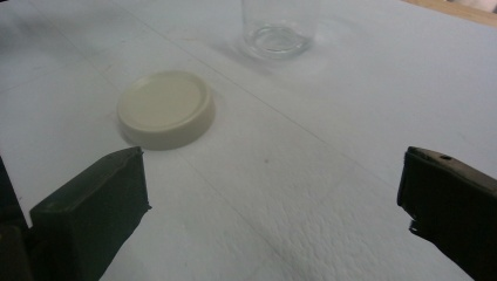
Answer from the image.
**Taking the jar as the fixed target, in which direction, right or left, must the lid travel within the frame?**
right

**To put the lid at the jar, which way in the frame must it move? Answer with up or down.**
up

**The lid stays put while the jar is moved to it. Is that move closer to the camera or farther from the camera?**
closer

